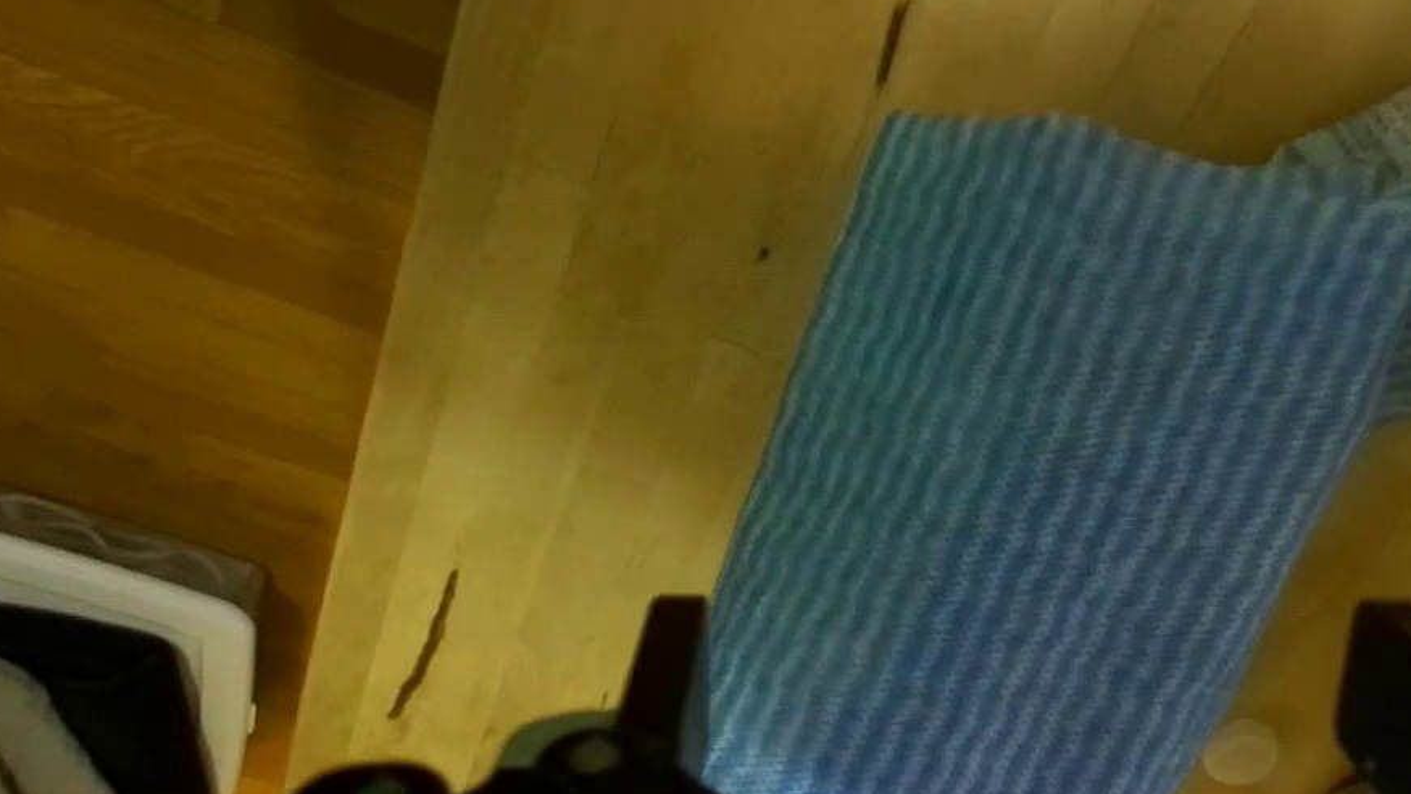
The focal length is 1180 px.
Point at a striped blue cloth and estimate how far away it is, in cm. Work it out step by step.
Location: (1129, 328)
Opposite edges: (841, 242), (1276, 588)
Span in the image = √((1276 − 841)² + (588 − 242)²) = 556 px
Real span ≈ 11.8 cm
Distance from the camera = focal length × real span / span in the image = 1180 × 11.8 / 556 = 25.0 cm
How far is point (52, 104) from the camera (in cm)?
125.2
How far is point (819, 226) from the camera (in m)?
0.332
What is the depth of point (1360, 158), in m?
0.292
